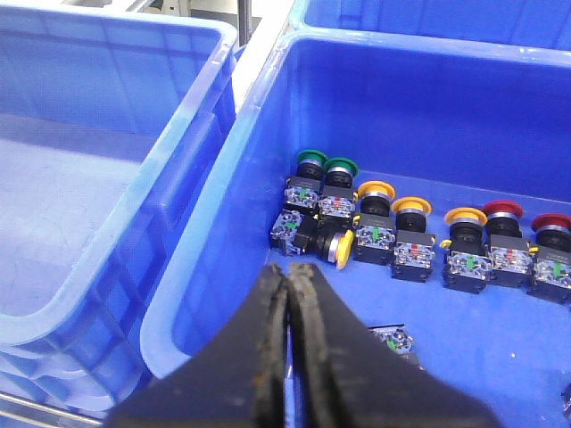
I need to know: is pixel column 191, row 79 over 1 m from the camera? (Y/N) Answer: N
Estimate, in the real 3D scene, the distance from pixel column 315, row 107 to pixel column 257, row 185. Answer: About 0.140 m apart.
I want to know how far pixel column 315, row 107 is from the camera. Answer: Close to 0.452 m.
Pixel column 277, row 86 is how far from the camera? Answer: 0.371 m.
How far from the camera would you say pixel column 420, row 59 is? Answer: It's about 0.387 m away.
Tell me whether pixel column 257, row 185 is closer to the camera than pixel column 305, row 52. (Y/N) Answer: Y
